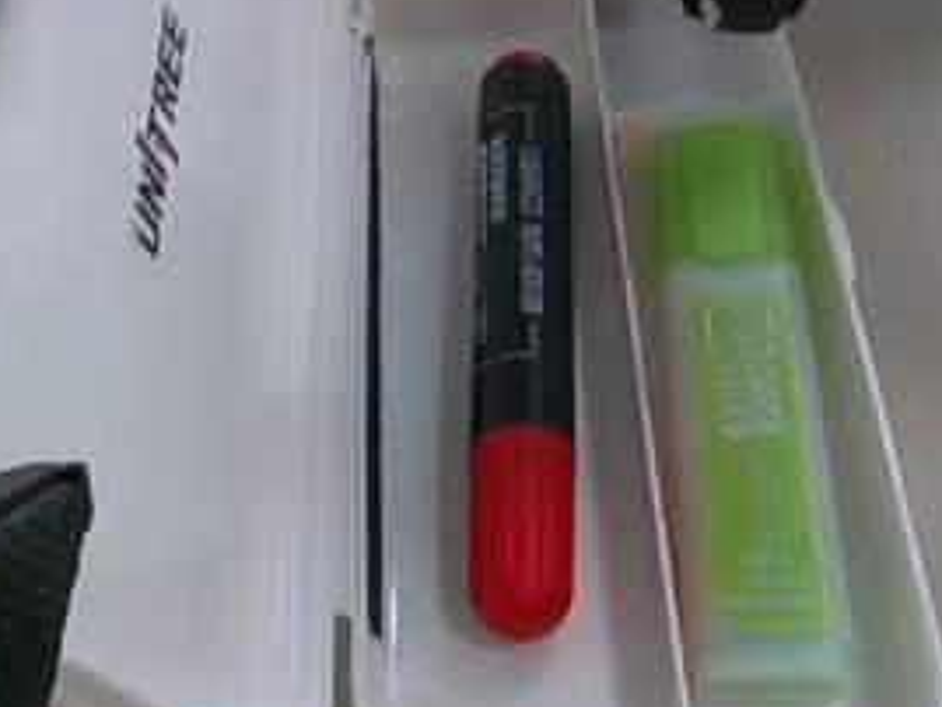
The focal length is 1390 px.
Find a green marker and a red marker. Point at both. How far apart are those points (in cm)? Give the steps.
Green marker: pixel (758, 523), depth ≈ 21.4 cm
Red marker: pixel (523, 281), depth ≈ 24.1 cm
Gap in the image plane ≈ 5.3 cm
Depth gap = 24.1 − 21.4 = 2.7 cm
Distance = √(gap in the image plane² + depth gap²) = √(5.3² + 2.7²) = 5.9 cm
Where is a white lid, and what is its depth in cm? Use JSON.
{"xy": [96, 295], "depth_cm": 18.8}
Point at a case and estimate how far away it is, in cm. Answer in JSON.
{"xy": [173, 246], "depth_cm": 21.2}
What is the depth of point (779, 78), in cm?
27.8
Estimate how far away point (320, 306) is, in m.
0.247
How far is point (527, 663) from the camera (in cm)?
21.5
